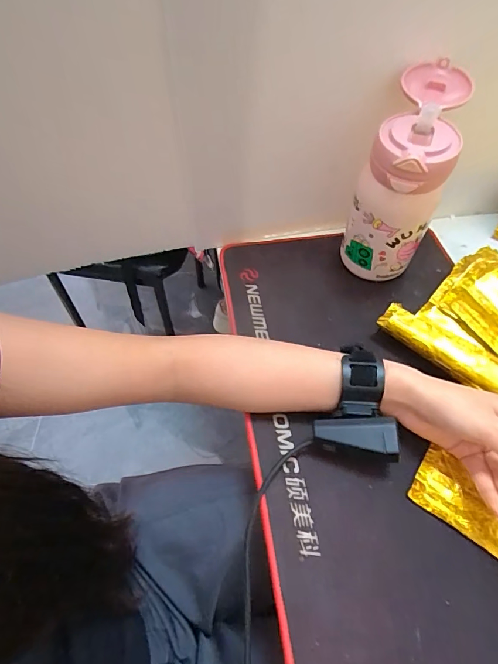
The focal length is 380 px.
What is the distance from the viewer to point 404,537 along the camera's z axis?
1.031 ft

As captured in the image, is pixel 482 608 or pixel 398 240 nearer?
pixel 482 608

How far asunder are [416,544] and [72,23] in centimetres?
42.2

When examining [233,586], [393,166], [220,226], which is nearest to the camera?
[393,166]

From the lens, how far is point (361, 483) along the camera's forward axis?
0.339m

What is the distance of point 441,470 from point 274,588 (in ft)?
0.575

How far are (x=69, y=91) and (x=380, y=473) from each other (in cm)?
39.4

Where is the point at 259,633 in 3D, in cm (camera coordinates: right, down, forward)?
(0.9, 27.6, 35.2)

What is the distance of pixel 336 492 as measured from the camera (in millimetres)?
335

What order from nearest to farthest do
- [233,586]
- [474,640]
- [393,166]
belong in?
[474,640], [393,166], [233,586]

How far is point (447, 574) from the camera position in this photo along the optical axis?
299mm

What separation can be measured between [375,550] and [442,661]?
7.6 centimetres

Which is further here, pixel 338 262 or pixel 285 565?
pixel 338 262

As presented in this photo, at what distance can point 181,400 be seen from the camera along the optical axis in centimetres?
35.2

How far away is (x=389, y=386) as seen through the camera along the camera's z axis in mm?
329

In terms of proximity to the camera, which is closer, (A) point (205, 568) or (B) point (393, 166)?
(B) point (393, 166)

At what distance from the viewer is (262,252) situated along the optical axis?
505 millimetres

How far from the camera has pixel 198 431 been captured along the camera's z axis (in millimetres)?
1137

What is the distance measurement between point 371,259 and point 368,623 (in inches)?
13.52

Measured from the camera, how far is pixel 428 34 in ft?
1.213

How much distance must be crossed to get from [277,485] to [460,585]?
0.510 ft

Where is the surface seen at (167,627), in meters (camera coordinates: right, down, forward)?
(-0.085, 0.308, 0.401)

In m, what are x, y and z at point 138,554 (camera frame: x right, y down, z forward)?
(-0.119, 0.240, 0.416)
